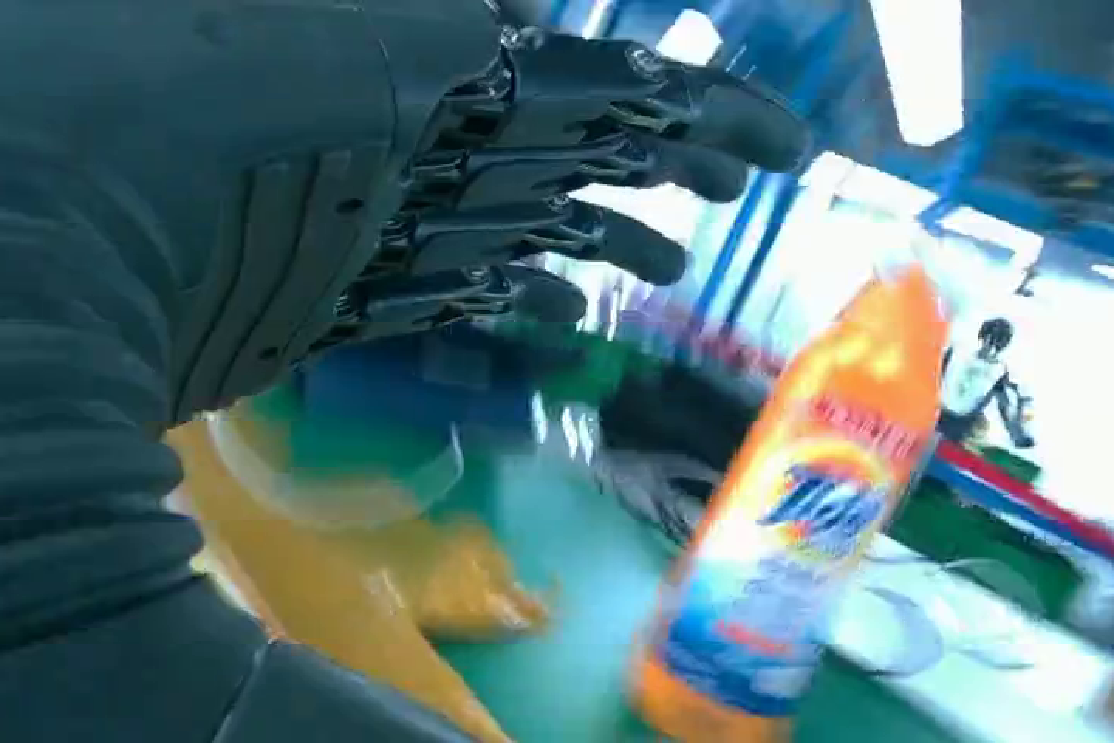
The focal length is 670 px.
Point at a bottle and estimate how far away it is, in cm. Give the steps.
Location: (809, 494)
Edge pixels: (731, 470), (871, 537)
Apparent size = √((871 - 731)² + (537 - 470)²) = 155 px
True size ≈ 7.6 cm
Distance = focal length × true size / apparent size = 670 × 7.6 / 155 = 32.9 cm
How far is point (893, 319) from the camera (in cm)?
32.1
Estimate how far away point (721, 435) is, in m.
0.797
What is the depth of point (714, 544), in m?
0.343
